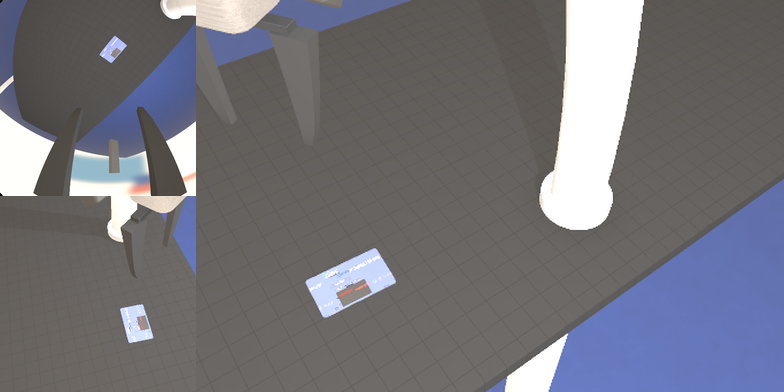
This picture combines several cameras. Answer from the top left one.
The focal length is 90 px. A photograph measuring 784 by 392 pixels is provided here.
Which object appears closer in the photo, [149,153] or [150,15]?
[149,153]

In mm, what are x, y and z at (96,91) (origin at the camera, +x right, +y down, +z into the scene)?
(-5, -29, 387)

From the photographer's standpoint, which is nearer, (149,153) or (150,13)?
(149,153)

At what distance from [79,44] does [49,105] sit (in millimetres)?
391

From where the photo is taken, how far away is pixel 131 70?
1.010ft

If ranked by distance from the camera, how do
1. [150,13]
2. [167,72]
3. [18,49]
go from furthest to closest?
[167,72] > [18,49] > [150,13]

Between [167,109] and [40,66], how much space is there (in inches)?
92.36

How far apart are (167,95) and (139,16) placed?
1765 millimetres

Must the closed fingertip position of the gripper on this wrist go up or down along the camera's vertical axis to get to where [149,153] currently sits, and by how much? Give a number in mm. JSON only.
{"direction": "down", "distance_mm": 32}

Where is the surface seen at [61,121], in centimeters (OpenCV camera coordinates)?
(-25.7, 15.9, 57.4)

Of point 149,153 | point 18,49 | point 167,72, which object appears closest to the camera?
point 149,153

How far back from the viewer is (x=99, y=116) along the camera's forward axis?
503 millimetres

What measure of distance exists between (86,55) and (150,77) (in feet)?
4.213

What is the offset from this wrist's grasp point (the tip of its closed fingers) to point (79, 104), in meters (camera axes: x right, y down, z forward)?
(-0.111, 0.022, 0.353)

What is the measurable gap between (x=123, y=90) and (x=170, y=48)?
27.2 centimetres

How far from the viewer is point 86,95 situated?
0.407 metres

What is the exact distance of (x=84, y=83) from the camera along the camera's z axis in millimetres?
367

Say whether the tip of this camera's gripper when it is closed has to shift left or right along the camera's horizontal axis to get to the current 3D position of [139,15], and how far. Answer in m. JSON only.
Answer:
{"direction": "right", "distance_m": 0.108}

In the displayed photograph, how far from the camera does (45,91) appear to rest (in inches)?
16.26

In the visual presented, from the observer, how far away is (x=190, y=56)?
802 mm

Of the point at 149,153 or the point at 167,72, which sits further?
the point at 167,72

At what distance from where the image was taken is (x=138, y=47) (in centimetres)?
24.8

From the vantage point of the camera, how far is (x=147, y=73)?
307mm

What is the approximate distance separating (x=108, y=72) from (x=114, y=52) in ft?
0.264

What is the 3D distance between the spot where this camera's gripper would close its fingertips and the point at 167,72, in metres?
1.570

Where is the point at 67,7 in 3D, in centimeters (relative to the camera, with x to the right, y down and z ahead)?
(-11.2, -29.5, 17.3)

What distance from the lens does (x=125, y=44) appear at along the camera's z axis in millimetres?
250
